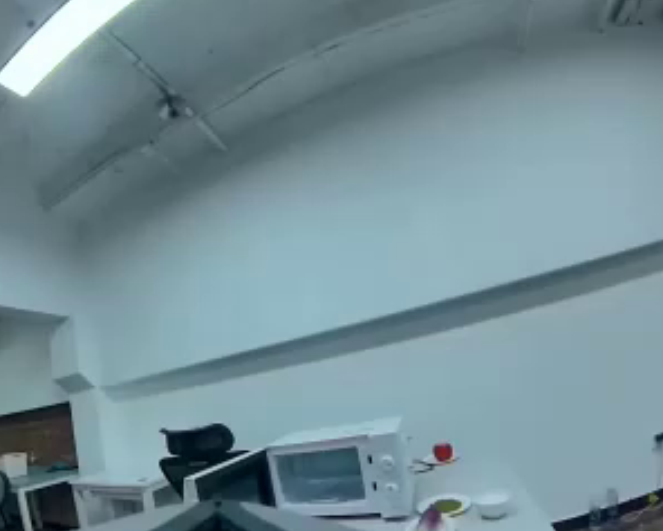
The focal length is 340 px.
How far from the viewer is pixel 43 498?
7.123 ft

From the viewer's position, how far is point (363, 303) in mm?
2014

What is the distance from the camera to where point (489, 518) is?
2.340ft

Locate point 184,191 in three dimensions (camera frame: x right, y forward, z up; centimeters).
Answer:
(-112.4, 254.5, 62.6)

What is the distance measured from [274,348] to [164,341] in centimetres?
86.2

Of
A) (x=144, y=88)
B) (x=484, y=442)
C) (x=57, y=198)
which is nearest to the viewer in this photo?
(x=484, y=442)

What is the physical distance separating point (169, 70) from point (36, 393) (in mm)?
3307

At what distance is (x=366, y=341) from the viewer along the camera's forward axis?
2.076 m

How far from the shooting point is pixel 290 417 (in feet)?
6.675

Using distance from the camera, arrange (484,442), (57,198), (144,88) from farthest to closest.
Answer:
(57,198) → (144,88) → (484,442)

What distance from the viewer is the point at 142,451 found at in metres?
2.185

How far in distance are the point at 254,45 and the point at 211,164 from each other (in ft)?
3.007

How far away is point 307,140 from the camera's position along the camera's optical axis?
2.396 meters

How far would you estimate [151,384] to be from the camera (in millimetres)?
2313

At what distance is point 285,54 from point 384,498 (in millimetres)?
2387

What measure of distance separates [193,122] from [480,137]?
183.0 centimetres

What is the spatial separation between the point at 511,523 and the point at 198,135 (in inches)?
109.24

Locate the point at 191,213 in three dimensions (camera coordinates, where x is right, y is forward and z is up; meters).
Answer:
(-1.042, 2.472, 0.427)

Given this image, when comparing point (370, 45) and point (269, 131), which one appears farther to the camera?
point (269, 131)

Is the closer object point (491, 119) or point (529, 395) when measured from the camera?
point (529, 395)

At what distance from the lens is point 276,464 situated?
38.03 inches

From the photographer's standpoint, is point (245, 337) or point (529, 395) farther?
point (245, 337)

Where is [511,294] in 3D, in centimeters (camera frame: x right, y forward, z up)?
(104.0, 197.1, -13.4)
